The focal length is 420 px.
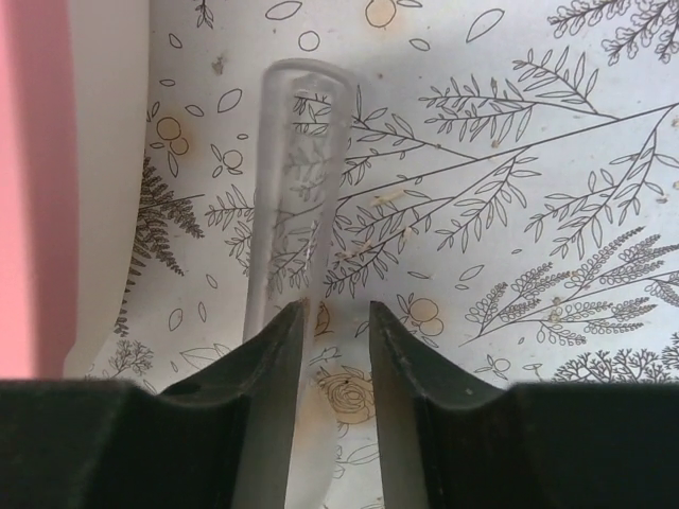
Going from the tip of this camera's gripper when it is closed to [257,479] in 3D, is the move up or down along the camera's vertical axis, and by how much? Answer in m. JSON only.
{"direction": "down", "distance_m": 0.016}

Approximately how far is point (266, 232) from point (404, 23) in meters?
0.080

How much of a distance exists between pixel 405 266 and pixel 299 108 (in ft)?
0.210

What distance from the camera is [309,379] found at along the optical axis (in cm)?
17.2

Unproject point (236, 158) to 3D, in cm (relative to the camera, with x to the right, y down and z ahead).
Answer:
(-3.5, -3.4, 14.2)

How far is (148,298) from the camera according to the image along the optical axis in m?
0.170

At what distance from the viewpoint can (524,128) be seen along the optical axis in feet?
0.410

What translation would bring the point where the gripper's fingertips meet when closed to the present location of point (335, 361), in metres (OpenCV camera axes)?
(0.000, 0.022, 0.017)

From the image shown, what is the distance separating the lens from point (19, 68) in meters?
0.057

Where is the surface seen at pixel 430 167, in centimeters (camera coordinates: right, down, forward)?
(2.9, -2.9, 13.3)

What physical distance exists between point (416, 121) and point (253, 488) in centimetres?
10.8

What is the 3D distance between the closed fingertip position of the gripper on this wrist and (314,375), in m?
0.037

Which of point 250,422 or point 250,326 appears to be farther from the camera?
point 250,326

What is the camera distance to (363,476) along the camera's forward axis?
18.7 centimetres

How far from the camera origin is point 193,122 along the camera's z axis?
0.459 ft

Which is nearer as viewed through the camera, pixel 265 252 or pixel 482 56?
pixel 482 56

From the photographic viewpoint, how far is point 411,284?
0.490ft

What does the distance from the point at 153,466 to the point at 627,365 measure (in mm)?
163

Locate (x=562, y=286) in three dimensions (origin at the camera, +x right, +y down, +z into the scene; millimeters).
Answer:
(76, 9, 141)

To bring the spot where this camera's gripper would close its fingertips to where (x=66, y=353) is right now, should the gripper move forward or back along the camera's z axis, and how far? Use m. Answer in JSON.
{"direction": "back", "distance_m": 0.065}

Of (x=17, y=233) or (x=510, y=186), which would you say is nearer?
(x=17, y=233)

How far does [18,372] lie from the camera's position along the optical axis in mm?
77

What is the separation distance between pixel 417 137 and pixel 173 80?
0.269 feet

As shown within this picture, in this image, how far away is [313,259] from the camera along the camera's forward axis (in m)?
0.152

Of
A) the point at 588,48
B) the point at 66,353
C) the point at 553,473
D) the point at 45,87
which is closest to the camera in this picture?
the point at 553,473

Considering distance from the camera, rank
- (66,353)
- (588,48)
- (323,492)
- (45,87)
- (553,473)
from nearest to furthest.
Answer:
1. (553,473)
2. (45,87)
3. (66,353)
4. (588,48)
5. (323,492)

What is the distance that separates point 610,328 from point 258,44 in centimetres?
15.0
